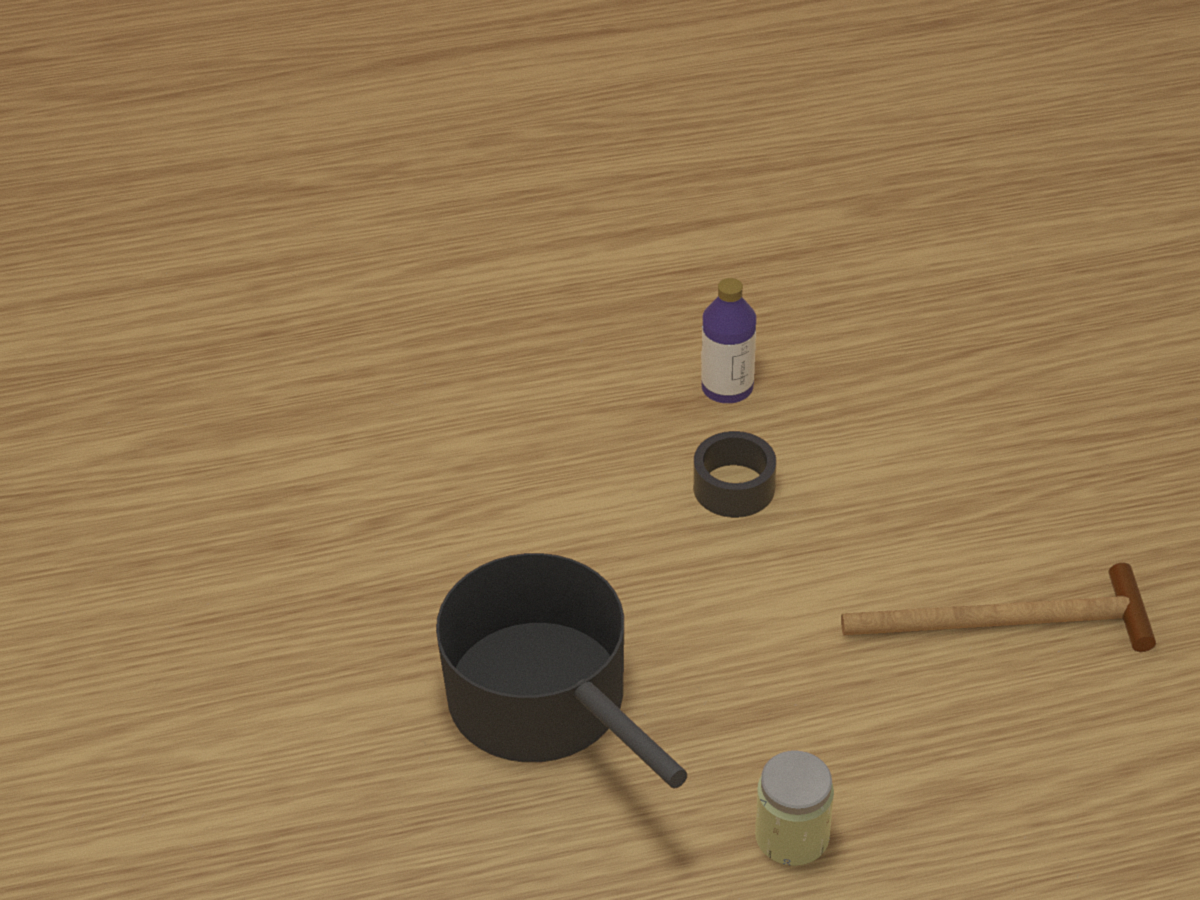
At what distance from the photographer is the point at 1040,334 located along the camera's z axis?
2.606 meters

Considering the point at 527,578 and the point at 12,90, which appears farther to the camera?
the point at 12,90

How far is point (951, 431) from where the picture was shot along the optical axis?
248.3cm

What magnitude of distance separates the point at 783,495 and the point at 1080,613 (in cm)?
37.9

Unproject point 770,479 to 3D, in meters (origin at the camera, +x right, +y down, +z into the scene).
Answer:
(0.201, 0.035, 2.373)

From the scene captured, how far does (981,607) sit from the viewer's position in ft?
7.376

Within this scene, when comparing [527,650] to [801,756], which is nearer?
[801,756]

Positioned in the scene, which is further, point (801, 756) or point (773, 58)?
point (773, 58)

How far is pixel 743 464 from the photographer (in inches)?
96.27

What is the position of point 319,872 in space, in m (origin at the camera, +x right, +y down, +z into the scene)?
(-0.286, 0.430, 2.052)

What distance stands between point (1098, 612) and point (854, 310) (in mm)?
585

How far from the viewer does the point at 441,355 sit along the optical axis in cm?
260.4

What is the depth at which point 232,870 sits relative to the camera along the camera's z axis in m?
2.056

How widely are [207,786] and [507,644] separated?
1.189 feet

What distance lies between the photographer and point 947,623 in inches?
88.31

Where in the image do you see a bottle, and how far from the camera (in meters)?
(728, 345), 2.458 meters

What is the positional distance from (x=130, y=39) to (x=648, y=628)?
4.734ft

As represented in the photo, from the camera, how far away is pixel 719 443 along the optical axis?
241.8 centimetres
